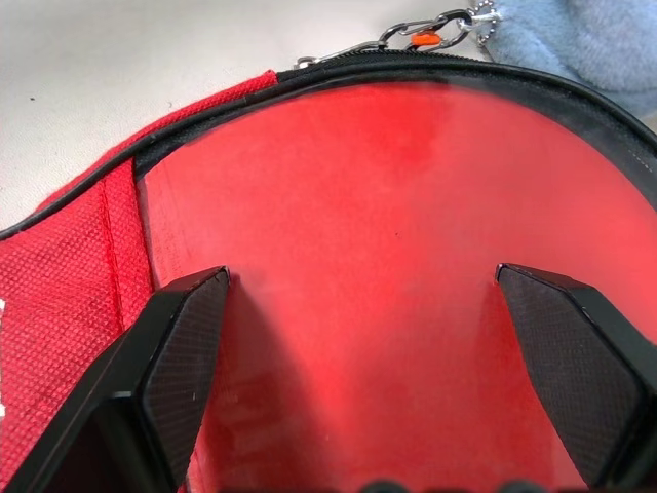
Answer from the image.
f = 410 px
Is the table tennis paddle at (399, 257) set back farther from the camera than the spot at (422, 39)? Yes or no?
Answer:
no
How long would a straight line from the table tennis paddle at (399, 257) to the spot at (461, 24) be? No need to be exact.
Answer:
0.11 m
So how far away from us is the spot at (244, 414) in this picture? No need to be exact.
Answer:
0.09 m
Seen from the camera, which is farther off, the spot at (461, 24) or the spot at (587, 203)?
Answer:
the spot at (461, 24)
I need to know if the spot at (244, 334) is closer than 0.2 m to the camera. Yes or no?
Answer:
yes
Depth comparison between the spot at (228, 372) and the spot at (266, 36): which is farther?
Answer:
the spot at (266, 36)
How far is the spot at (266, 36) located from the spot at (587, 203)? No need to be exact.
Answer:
0.13 m
